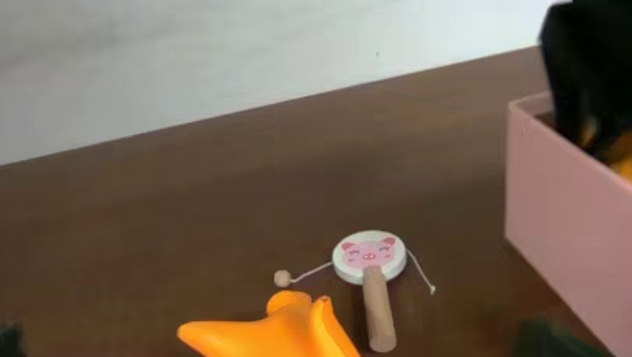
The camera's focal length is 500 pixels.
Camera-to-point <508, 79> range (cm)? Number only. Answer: 56.3
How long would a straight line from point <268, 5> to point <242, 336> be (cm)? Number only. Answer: 42.7
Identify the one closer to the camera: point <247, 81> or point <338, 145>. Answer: point <338, 145>
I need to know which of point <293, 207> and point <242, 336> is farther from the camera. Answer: point <293, 207>
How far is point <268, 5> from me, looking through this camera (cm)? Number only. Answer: 56.9
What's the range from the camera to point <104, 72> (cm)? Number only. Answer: 58.3
